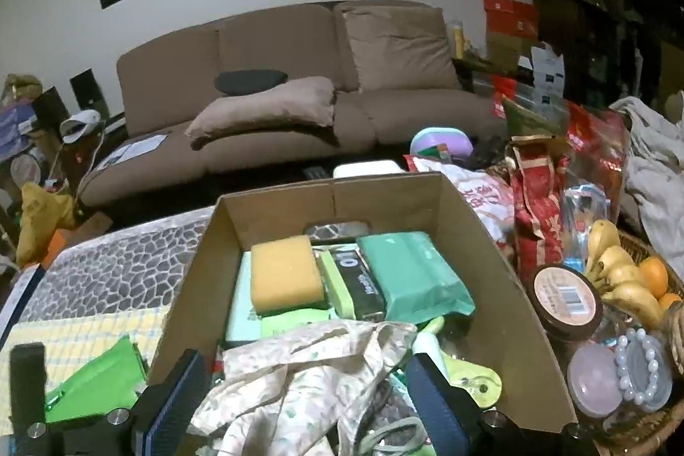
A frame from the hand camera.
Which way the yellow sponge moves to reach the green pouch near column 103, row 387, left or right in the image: left.
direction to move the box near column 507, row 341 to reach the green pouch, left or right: left
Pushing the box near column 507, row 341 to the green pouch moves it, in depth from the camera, farther
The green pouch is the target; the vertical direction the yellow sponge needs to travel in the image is down.
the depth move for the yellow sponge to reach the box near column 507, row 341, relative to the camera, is closer
